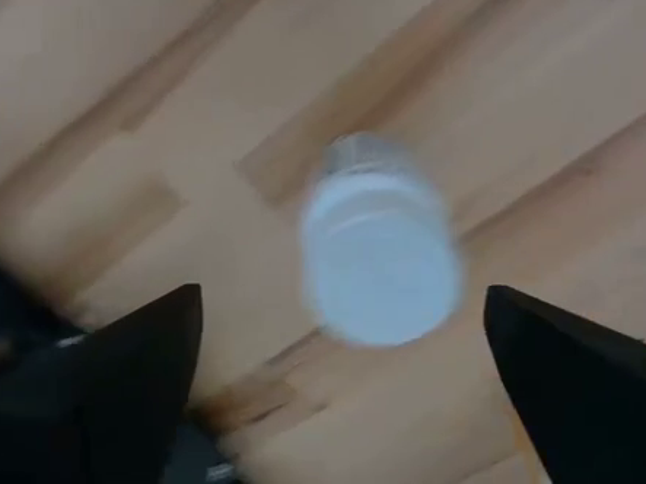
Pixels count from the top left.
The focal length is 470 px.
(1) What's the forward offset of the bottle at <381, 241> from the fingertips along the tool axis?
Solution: Approx. 2.3 cm
